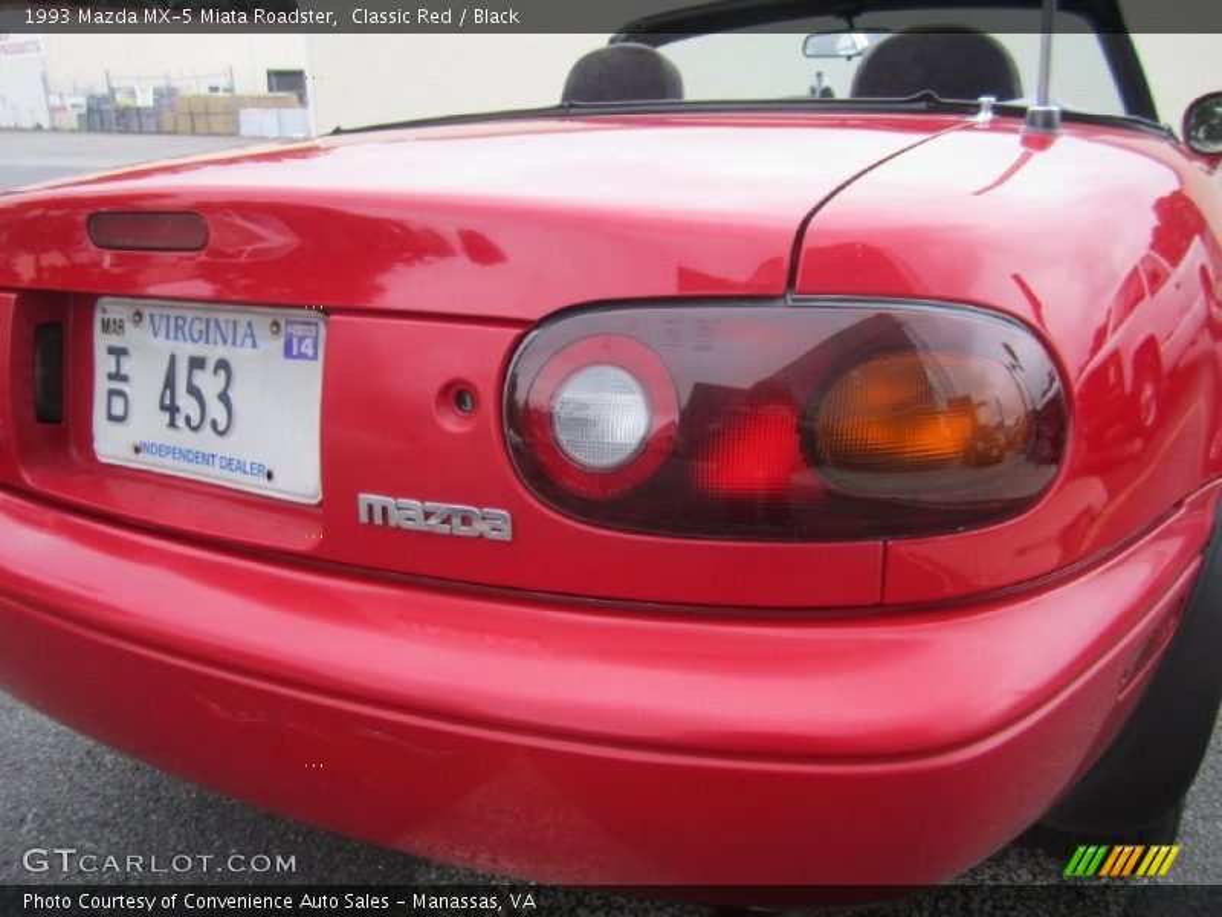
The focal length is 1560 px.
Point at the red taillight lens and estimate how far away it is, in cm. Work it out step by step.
Pixel: (785, 421)
Edges: (506, 416), (1065, 421)
Span in the image = sqrt((1065 - 506)**2 + (421 - 416)**2) = 559 px
Real span ~ 40.5 cm
Depth = focal length * real span / span in the image = 1560 * 40.5 / 559 = 113.0 cm
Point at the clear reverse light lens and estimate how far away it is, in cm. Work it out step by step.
Pixel: (601, 417)
Edges: (596, 469), (604, 366)
Span in the image = sqrt((604 - 596)**2 + (469 - 366)**2) = 103 px
Real span ~ 7.7 cm
Depth = focal length * real span / span in the image = 1560 * 7.7 / 103 = 116.6 cm
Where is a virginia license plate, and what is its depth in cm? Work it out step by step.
Pixel: (210, 395)
Edges: (93, 358), (316, 425)
Span in the image = sqrt((316 - 93)**2 + (425 - 358)**2) = 233 px
Real span ~ 19.8 cm
Depth = focal length * real span / span in the image = 1560 * 19.8 / 233 = 132.6 cm
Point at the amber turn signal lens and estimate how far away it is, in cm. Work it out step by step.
Pixel: (921, 421)
Edges: (814, 436), (1031, 405)
Span in the image = sqrt((1031 - 814)**2 + (436 - 405)**2) = 219 px
Real span ~ 15.7 cm
Depth = focal length * real span / span in the image = 1560 * 15.7 / 219 = 111.8 cm
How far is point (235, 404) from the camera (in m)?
1.313
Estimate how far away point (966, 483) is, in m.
1.122
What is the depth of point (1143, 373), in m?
1.205
